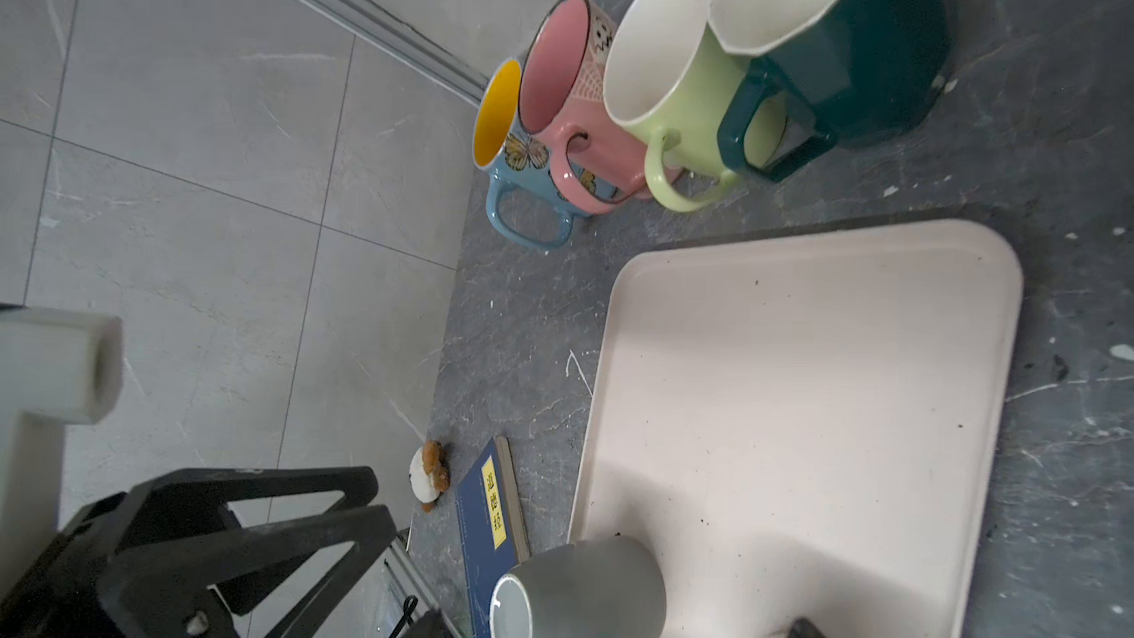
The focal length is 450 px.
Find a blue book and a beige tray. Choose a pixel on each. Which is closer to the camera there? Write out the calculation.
Blue book: at (488, 507), depth ≈ 50.2 cm
Beige tray: at (805, 365), depth ≈ 26.7 cm
Comparison: 26.7 < 50.2
Closer to the camera: beige tray
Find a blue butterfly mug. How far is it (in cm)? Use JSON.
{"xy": [510, 155], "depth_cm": 36.4}
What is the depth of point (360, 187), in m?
0.677
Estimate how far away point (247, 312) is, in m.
0.610
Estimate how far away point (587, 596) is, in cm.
29.0
